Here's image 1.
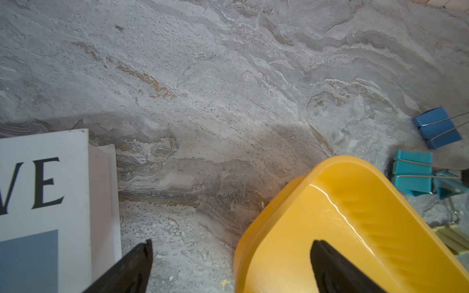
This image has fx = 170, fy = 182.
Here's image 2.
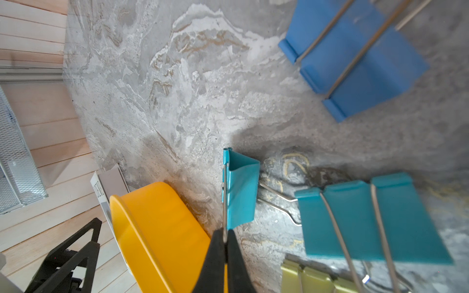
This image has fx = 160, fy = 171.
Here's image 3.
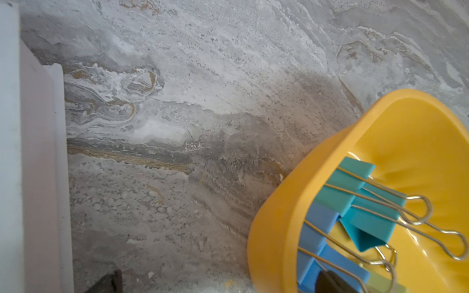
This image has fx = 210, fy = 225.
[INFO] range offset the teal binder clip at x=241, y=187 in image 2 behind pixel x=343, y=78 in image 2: 4.4 centimetres.
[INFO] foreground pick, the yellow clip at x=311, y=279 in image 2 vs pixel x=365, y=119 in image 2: Pixel x=365, y=119 in image 2.
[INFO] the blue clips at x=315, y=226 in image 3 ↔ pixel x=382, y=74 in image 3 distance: 18.0 centimetres.
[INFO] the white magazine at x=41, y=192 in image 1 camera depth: 11.3 centimetres.
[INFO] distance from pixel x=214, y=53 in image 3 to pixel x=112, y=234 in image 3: 13.7 centimetres.
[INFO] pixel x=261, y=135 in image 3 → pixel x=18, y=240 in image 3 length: 14.2 centimetres.
